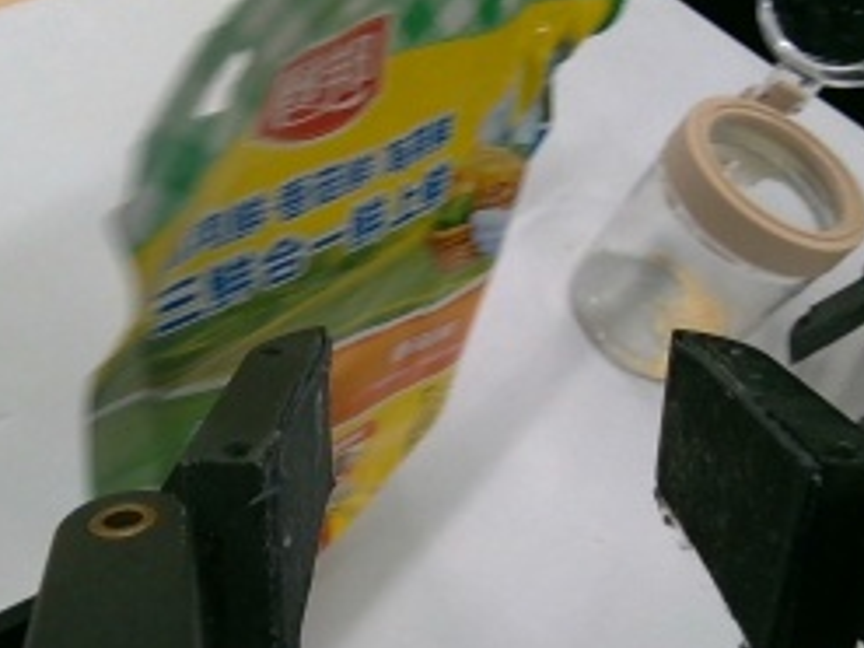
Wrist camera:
> Sweeping sideways from the photo's centre, which direction gets you to the round lid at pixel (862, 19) before you hit the edge, left or right?
A) left
B) right
B) right
> If someone blew on the jar from the side facing away from the middle of the photo, which way would it drift in the image, right or left?
A) right
B) left
B) left
> Suppose two copies of the round lid slid sideways at the same speed in opposite directions. Which way, left or right, is the one that exits the photo first going?
A) right
B) left
A) right
